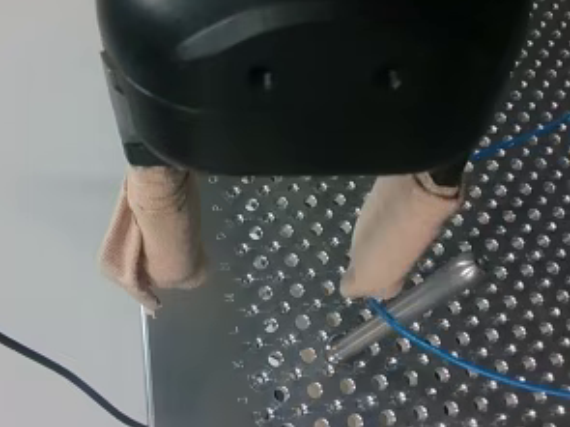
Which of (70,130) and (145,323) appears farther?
(70,130)

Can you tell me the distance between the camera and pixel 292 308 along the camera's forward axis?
0.359 m

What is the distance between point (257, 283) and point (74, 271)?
112mm

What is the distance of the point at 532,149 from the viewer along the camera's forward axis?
1.490ft

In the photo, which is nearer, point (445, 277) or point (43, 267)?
point (445, 277)

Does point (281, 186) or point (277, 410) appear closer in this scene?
point (277, 410)

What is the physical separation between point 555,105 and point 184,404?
366 mm

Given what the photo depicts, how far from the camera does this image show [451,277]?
0.221 m

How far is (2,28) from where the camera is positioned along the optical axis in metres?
0.411

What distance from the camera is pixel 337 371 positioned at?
0.349m

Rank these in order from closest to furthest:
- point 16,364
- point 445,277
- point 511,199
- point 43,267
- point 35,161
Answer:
point 445,277, point 16,364, point 43,267, point 35,161, point 511,199

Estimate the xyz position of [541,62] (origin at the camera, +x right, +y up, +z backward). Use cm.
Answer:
(20.7, 12.2, -49.5)

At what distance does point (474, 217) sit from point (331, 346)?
144mm

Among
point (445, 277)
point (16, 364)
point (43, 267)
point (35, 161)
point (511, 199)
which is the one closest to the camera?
point (445, 277)

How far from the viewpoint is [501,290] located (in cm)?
39.6

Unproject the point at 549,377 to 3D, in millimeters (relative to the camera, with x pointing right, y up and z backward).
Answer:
(164, -103, -376)

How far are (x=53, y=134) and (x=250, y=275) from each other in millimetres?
161

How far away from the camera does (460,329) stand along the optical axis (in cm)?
37.8

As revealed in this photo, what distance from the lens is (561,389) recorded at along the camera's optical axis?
0.375 metres

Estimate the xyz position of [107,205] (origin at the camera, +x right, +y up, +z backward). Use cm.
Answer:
(-11.4, 0.5, -37.1)

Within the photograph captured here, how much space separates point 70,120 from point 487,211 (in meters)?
0.293

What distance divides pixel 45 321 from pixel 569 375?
0.324m

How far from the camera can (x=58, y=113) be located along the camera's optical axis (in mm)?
389
